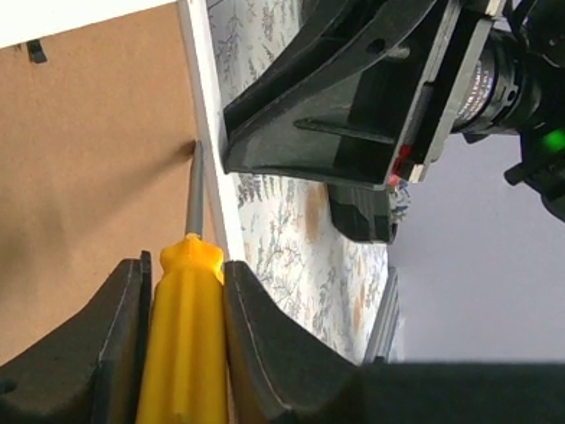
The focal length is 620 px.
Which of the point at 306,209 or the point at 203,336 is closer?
the point at 203,336

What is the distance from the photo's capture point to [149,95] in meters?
0.21

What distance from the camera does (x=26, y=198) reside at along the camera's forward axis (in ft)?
0.48

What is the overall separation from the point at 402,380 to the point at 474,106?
0.29 m

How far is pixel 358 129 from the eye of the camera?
11.07 inches

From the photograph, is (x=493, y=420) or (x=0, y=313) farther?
(x=0, y=313)

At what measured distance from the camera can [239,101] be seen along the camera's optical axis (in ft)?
0.89

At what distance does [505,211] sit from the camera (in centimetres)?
91.9

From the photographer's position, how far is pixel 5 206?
14.0 centimetres

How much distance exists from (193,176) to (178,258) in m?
0.10

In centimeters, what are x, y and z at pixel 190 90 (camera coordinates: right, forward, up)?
(-3.6, 23.8, 4.7)

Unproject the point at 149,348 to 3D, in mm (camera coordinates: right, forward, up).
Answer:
(-26, 117, -26)

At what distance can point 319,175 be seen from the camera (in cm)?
28.6

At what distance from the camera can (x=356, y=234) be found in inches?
22.37

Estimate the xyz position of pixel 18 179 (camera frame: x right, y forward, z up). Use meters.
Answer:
(-0.065, 0.144, 0.008)

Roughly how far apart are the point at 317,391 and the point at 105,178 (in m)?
0.13

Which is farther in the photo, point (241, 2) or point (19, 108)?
point (241, 2)

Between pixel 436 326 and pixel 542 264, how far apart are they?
187mm

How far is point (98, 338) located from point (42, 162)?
3.06 inches

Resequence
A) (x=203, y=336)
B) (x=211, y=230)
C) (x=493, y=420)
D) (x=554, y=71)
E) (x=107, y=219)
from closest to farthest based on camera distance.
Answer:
(x=493, y=420), (x=203, y=336), (x=107, y=219), (x=211, y=230), (x=554, y=71)

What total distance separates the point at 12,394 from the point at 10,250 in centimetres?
8.6

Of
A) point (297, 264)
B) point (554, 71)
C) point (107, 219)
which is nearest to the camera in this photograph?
point (107, 219)

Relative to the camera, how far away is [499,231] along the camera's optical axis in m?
0.93
